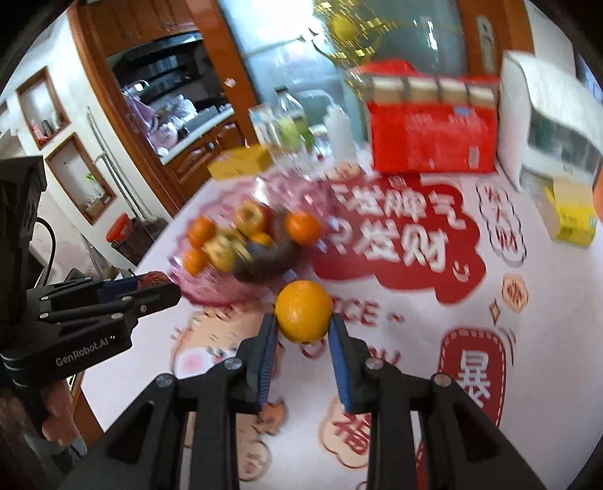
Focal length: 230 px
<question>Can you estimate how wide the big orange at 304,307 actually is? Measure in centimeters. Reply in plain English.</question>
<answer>The big orange at 304,307 measures 2.9cm across.</answer>
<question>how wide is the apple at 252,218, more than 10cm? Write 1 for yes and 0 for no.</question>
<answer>0</answer>
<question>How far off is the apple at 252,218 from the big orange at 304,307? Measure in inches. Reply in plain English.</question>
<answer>Straight-line distance, the big orange at 304,307 to the apple at 252,218: 10.7in.</answer>
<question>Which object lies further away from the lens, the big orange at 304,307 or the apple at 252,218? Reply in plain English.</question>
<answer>Comparing the apple at 252,218 and the big orange at 304,307, the more distant object is the apple.</answer>
